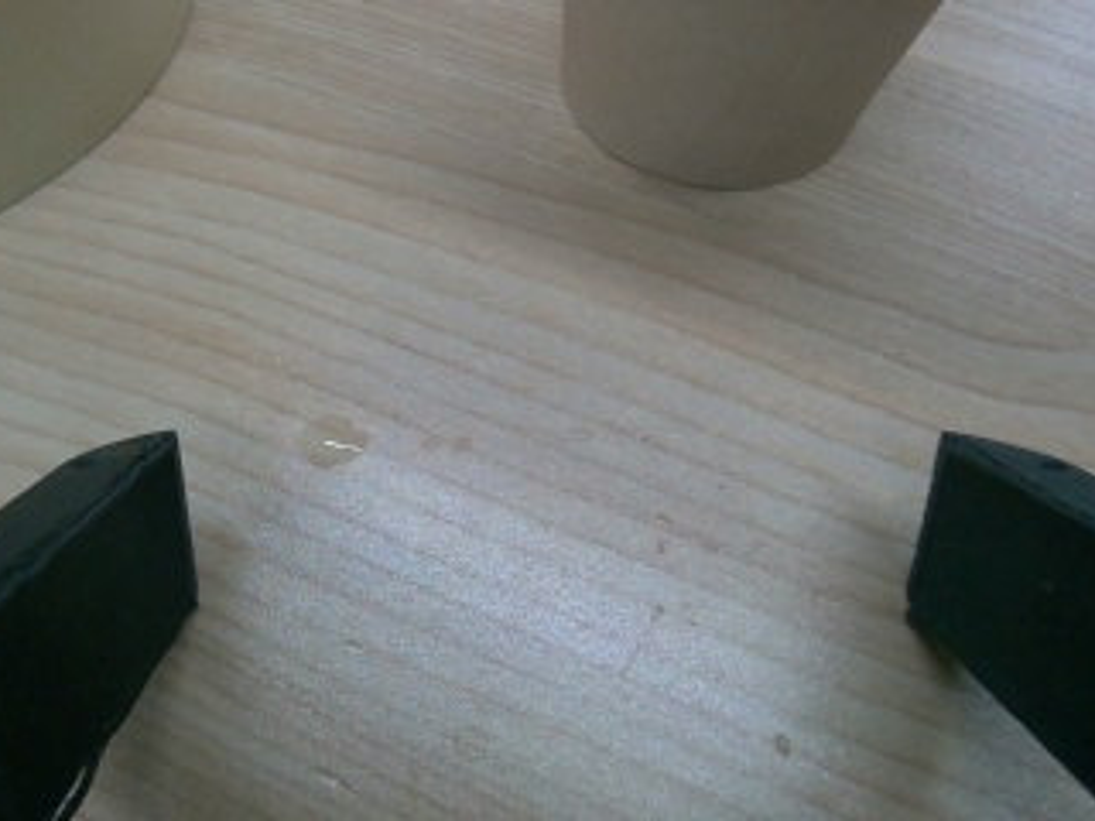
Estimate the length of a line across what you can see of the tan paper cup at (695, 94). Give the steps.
True size ≈ 5.0 cm
Endpoints: (566, 94), (874, 94)
Apparent size = 874 - 566 = 308 px
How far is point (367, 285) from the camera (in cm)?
12.0
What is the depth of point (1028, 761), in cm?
9.0
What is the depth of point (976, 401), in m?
0.111
